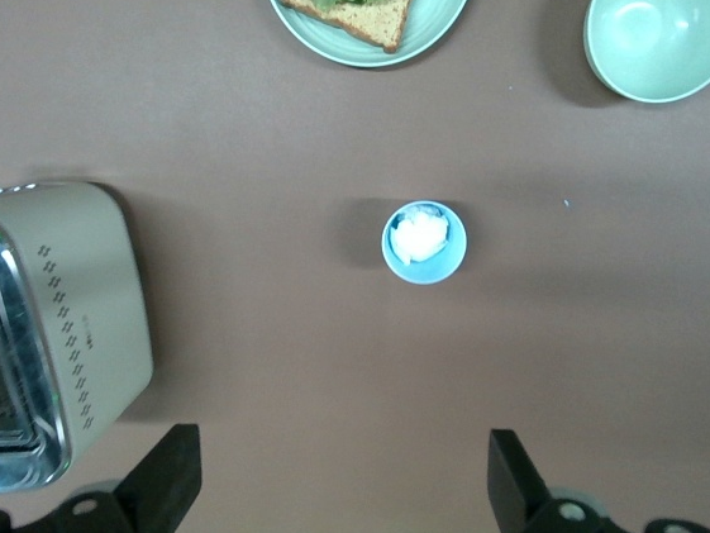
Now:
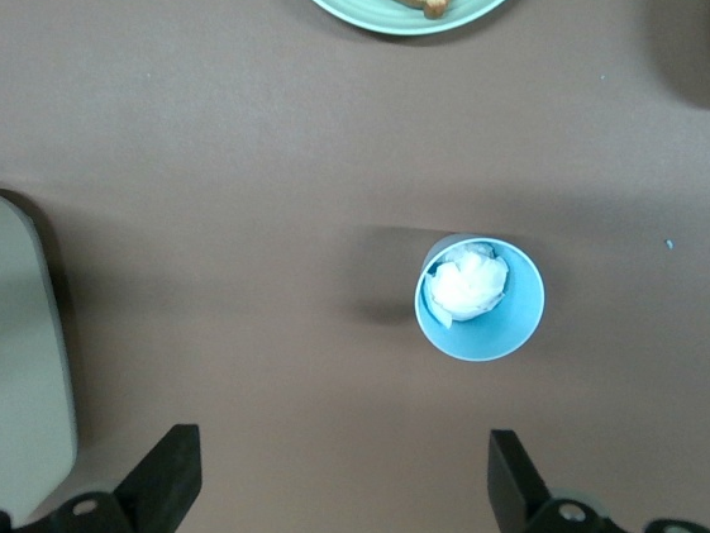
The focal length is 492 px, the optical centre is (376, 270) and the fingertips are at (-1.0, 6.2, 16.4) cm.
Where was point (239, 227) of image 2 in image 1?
[263, 203]
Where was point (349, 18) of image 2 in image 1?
[332, 57]
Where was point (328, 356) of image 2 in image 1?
[328, 293]
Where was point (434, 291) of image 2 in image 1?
[396, 239]
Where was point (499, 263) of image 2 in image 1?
[442, 220]
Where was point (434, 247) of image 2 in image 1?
[398, 211]
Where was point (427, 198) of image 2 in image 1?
[392, 177]
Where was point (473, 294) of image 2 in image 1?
[424, 241]
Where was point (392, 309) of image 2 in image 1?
[372, 257]
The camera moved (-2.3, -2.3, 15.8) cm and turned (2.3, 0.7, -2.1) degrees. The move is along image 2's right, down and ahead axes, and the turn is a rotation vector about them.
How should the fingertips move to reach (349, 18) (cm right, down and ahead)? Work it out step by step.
Match in image 1: (332, 57)
Lens distortion: small
Corrected for the turn = (332, 57) rotated by (-2.3, -0.7, 2.1) degrees = (334, 78)
Shift in y = 78 - 18 = 60 px
Pixels from centre = 78 - 270 = -192 px
Depth = (focal length * move down - pixels from centre * move ahead) / shift = (492 * (-2.3) - (-192) * 15.8) / 60 = (-1131.6 - (-3033.6)) / 60 = 1902 / 60 = 31.7 cm
Right of the camera ≈ -1.7 cm
Down from the camera ≈ -16.4 cm
Offset = (right, down, depth) - fingertips = (-1.7, -16.4, 31.7) - (-1.0, 6.2, 16.4) = (-0.7, -22.6, 15.3) cm
Would closing now pinch that exact spot? no
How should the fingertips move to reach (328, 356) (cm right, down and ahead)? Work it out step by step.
Match in image 1: (328, 293)
Lens distortion: small
Corrected for the turn = (328, 293) rotated by (-2.3, -0.7, 2.1) degrees = (321, 311)
Shift in y = 311 - 356 = -45 px
Pixels from centre = 311 - 270 = 41 px
Depth = (focal length * move down - pixels from centre * move ahead) / shift = (492 * (-2.3) - 41 * 15.8) / (-45) = (-1131.6 - 647.8) / (-45) = -1779.4 / (-45) = 39.5 cm
Right of the camera = (x - centre x) * depth / focal length = (328 - 376) * 39.5 / 492 = -3.9 cm
Down from the camera = (y - centre y) * depth / focal length = (356 - 270) * 39.5 / 492 = 6.9 cm
Offset = (right, down, depth) - fingertips = (-3.9, 6.9, 39.5) - (-1.0, 6.2, 16.4) = (-2.9, 0.7, 23.1) cm
Would closing now pinch that exact spot? no
